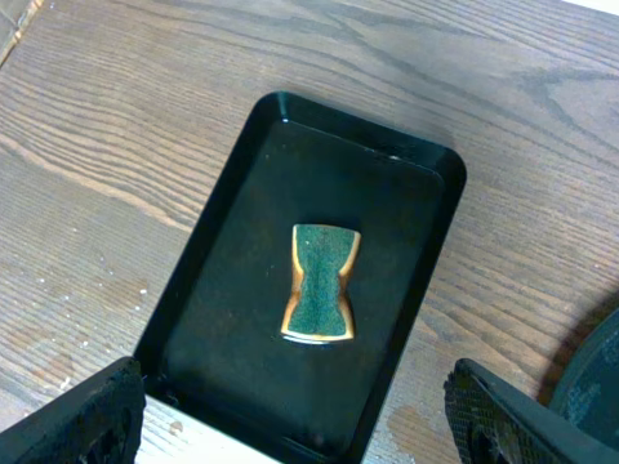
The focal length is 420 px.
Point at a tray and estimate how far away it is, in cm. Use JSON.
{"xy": [321, 168], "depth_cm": 38.4}
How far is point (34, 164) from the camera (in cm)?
41.7
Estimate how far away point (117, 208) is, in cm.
39.7
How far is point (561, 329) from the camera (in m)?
0.335
